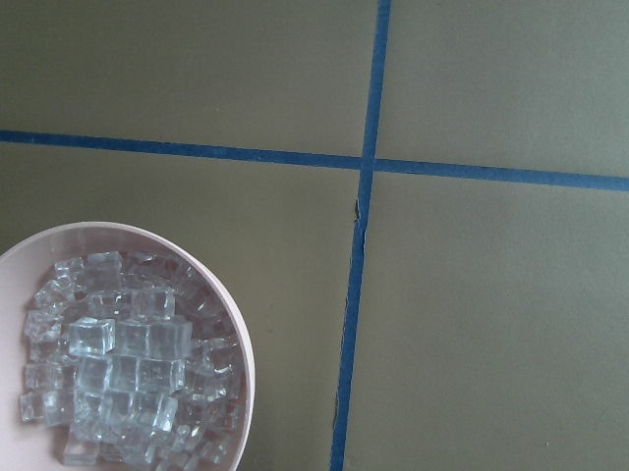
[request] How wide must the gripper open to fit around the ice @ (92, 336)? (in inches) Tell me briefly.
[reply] The breadth of the ice @ (92, 336) is about 1.2 inches.
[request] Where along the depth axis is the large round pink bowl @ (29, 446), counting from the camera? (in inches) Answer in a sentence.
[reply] The distance between the lens and the large round pink bowl @ (29, 446) is 12.7 inches.
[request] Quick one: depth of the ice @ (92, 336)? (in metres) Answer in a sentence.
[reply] The z-distance from the camera to the ice @ (92, 336) is 0.316 metres.
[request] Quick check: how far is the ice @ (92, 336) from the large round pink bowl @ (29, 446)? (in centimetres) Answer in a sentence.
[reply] A straight line from the ice @ (92, 336) to the large round pink bowl @ (29, 446) would be 9.6 centimetres long.
